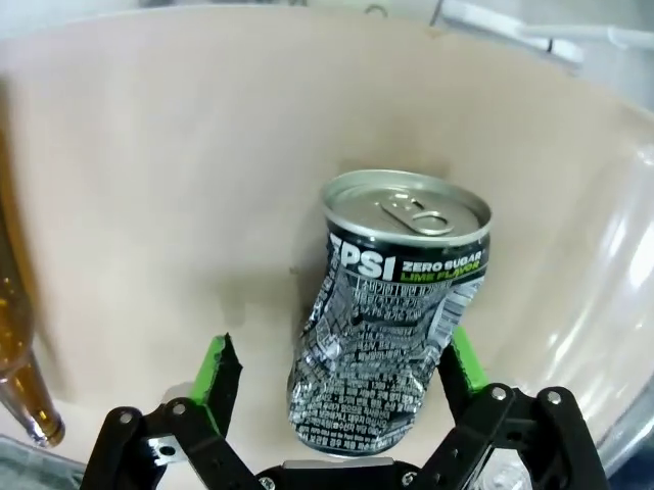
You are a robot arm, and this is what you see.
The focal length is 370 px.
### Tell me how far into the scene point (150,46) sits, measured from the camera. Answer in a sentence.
It's 9.6 cm away.

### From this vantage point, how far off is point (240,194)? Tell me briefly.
Roughly 12.2 cm.

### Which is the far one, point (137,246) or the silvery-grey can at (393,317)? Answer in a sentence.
The farther one is point (137,246).

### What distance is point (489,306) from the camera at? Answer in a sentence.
Its depth is about 14.8 cm.

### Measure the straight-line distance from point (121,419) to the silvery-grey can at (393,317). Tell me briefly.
Somewhere around 8.1 cm.

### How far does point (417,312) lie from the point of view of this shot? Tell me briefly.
Estimated at 9.8 cm.

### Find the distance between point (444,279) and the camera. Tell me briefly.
9.3 cm from the camera.

